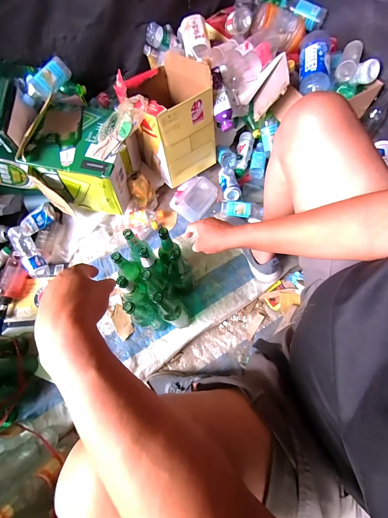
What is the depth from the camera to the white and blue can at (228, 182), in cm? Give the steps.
Edges: (223, 167), (234, 200)
True size across the view ≈ 13.2 cm
Size in the image = √((234 - 223)² + (200 - 167)²) = 35 px
Focal length ≈ 240 px
Depth = focal length · true size / size in the image = 240 · 13.2 / 35 = 90.5 cm
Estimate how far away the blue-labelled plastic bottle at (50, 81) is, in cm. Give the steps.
Edges: (23, 100), (66, 65)
True size across the view ≈ 17.0 cm
Size in the image = √((66 - 23)² + (100 - 65)²) = 55 px
Depth = focal length · true size / size in the image = 240 · 17.0 / 55 = 74.2 cm
